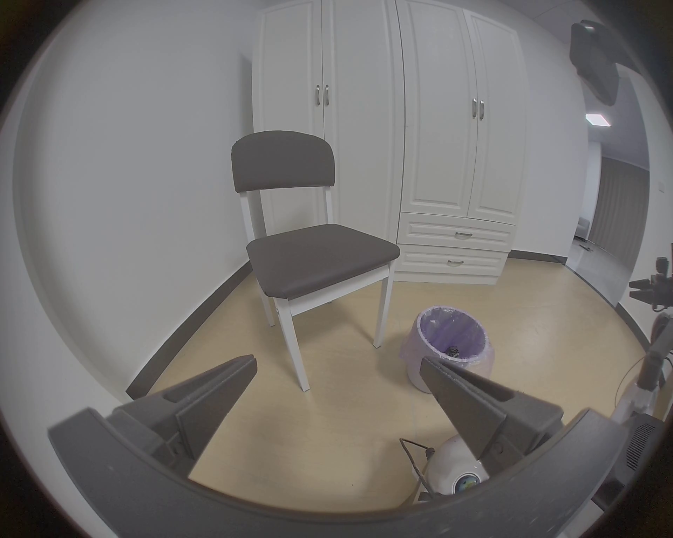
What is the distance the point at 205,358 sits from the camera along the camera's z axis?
0.631 m

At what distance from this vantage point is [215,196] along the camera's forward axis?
2.851ft

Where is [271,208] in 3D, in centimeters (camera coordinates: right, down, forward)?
(-38.3, -36.5, 100.5)

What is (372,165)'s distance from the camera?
2.736 ft

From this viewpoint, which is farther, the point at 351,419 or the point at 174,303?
the point at 174,303

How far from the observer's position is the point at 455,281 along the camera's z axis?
1.084 m

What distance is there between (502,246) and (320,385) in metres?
1.288

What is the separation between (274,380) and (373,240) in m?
0.599

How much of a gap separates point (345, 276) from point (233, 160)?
51.2cm

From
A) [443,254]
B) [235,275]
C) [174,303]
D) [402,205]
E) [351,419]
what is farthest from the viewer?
[235,275]

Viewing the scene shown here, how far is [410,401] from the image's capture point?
496 millimetres

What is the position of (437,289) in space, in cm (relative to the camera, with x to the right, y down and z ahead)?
(63.7, 12.3, 104.9)

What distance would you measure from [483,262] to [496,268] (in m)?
0.130

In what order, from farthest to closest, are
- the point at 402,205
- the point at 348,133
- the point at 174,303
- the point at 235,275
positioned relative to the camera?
the point at 235,275, the point at 402,205, the point at 348,133, the point at 174,303

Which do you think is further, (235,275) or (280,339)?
(235,275)

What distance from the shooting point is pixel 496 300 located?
906 mm

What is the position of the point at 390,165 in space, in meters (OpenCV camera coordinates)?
(0.272, -0.528, 0.819)

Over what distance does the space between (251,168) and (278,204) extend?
0.483m

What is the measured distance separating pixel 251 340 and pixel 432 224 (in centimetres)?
109.9

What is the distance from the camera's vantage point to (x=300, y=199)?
962 mm

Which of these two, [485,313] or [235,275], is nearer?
[485,313]

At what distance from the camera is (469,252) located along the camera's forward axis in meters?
0.962

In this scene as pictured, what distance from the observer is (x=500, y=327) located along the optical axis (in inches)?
28.29
